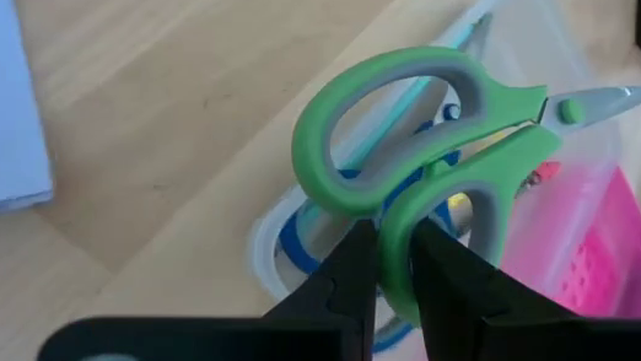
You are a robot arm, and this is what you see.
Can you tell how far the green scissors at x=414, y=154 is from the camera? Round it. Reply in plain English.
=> The depth is 10 cm.
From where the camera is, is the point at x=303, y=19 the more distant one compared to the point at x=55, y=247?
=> Yes.
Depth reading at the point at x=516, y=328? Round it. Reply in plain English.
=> Somewhere near 5 cm.
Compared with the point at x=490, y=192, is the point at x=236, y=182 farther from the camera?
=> Yes.
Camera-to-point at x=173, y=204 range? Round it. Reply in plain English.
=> Depth: 14 cm.
